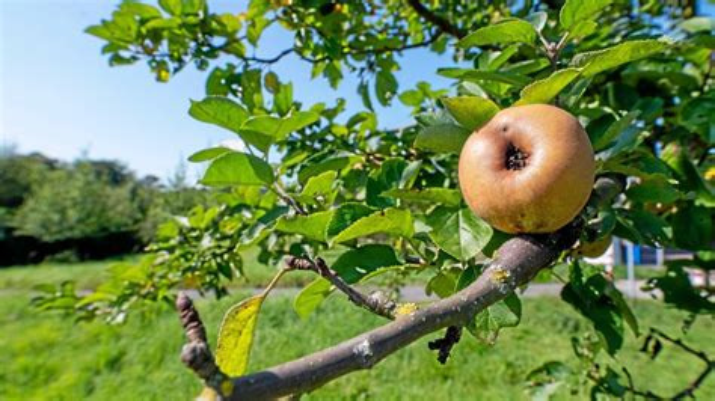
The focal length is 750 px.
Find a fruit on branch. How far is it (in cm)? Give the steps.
Pixel: (528, 169)
Opposite edges: (462, 193), (590, 145)
Span in pixels = √((590 - 462)² + (193 - 145)²) = 137 px
Real span ≈ 8.1 cm
Depth = focal length × real span / span in pixels = 750 × 8.1 / 137 = 44.3 cm
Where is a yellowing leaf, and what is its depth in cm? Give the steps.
Pixel: (237, 336)
Opposite edges: (227, 374), (251, 297)
Span in pixels = √((251 - 227)² + (374 - 297)²) = 81 px
Real span ≈ 3.8 cm
Depth = focal length × real span / span in pixels = 750 × 3.8 / 81 = 35.2 cm
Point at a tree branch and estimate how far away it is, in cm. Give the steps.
Pixel: (344, 287)
Opposite edges: (288, 257), (392, 314)
Span in pixels = √((392 - 288)² + (314 - 257)²) = 119 px
Real span ≈ 5.7 cm
Depth = focal length × real span / span in pixels = 750 × 5.7 / 119 = 35.9 cm
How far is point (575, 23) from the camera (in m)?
0.516
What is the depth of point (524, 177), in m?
0.441
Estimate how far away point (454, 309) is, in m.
0.339
